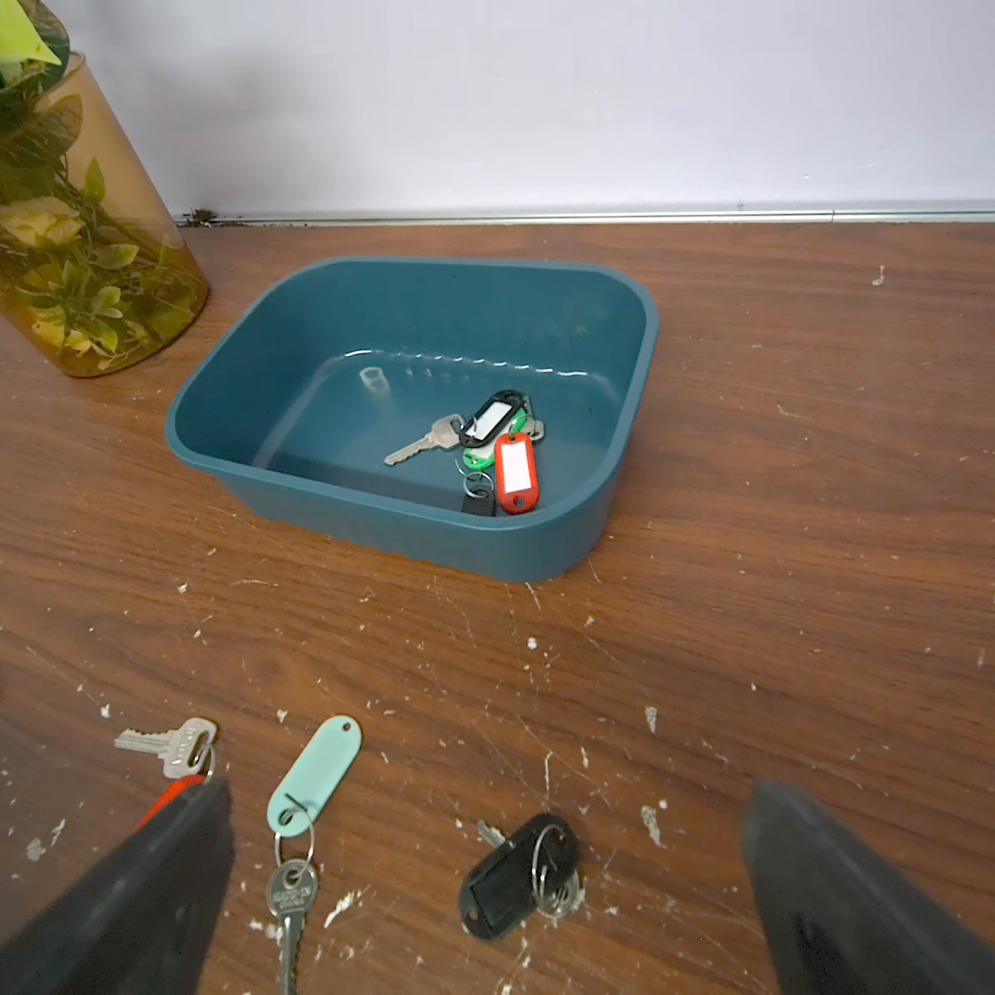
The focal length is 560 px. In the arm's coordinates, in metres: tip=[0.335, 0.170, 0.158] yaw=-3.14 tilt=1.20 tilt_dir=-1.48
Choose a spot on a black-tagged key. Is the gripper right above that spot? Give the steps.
Black-tagged key: pixel (512, 880)
Going straight down, the gripper lands at: (552, 928)
Offset right in the image ≈ -0.013 m
Offset up in the image ≈ 0.013 m
Image right, in the arm's axes = (cos(yaw), sin(yaw)) = (cos(-3.14), sin(-3.14)) = (-1.000, -0.002)
Image up, in the arm's axes = (-sin(yaw), cos(yaw)) = (0.002, -1.000)
Move = offset right × image right + offset up × image up = -0.013 × (-1.000, -0.002) + 0.013 × (0.002, -1.000) = (0.013, -0.013) m
Target = tip + move = (0.335, 0.170) + (0.013, -0.013) = (0.348, 0.157) m
Distance to move = √(0.013² + (-0.013)²) = 0.018 m
Lined up (within 0.02 m)? 0.018 < 0.02, so yes
